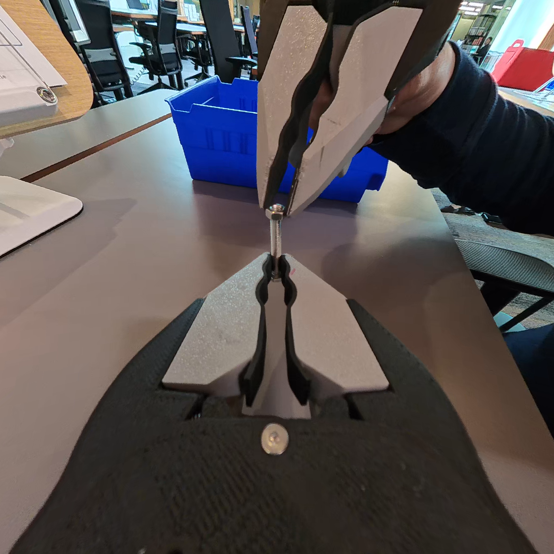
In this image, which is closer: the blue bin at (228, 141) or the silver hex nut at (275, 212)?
The silver hex nut.
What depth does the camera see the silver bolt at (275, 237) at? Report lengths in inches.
4.9 inches.
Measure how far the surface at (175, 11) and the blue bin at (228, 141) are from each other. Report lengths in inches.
153.6 inches.
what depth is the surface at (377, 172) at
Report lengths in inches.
12.5 inches.
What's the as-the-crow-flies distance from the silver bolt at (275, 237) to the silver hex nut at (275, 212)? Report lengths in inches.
0.6 inches.
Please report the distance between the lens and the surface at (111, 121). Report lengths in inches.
20.0 inches.
